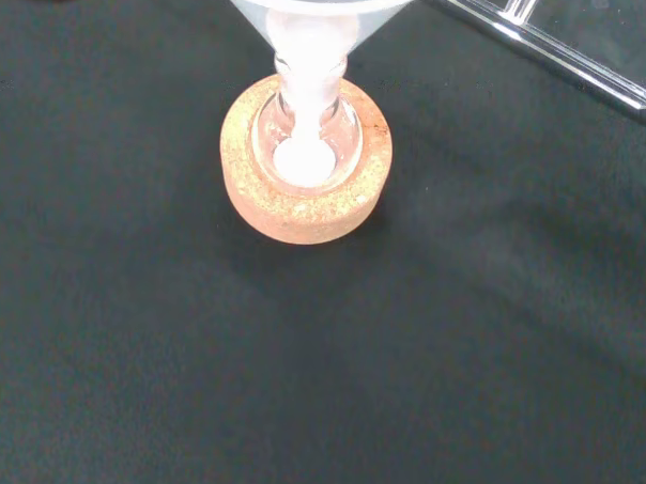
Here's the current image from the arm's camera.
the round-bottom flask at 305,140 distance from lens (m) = 0.29
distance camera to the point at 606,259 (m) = 0.32
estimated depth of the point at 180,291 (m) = 0.30
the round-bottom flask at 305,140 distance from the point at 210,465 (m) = 0.15
